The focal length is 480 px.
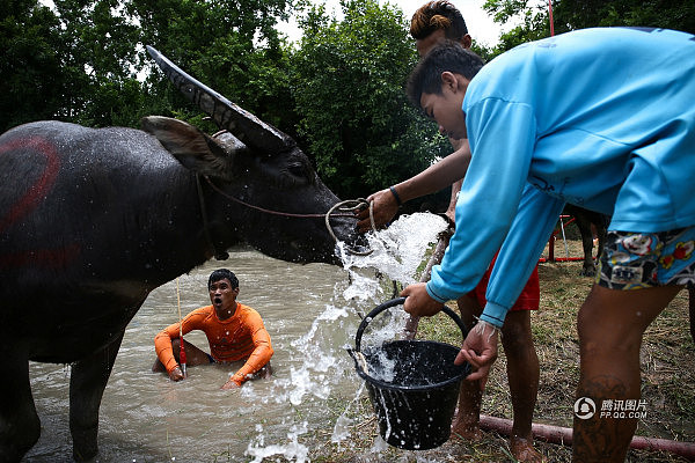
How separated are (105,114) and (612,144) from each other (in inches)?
812

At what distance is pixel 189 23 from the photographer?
1731 cm

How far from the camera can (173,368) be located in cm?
418

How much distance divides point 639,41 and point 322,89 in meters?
12.0

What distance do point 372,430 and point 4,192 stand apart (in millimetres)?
2181

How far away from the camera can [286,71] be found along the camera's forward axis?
51.3ft

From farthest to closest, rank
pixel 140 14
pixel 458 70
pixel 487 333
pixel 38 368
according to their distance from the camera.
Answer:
pixel 140 14, pixel 38 368, pixel 458 70, pixel 487 333

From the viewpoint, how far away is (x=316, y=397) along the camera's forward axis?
3553 millimetres

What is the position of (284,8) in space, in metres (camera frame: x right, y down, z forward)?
(-2.55, -9.02, 19.28)

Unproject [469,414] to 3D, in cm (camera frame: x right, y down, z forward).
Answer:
(66, 99, 257)

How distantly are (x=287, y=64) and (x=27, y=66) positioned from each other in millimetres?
10426

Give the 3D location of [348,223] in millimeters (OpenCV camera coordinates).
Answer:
(3, -38, 2395)

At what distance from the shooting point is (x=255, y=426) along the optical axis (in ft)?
10.4

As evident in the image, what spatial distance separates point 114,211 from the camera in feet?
7.22

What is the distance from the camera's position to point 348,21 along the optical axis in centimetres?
1373

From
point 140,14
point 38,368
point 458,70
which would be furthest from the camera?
point 140,14

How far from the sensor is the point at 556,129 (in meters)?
1.45

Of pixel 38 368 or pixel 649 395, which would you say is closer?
pixel 649 395

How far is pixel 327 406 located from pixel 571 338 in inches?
85.9

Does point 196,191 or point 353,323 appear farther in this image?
point 353,323

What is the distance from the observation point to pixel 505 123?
1.42 m

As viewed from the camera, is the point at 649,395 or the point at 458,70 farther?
the point at 649,395

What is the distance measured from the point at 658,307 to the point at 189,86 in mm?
1993
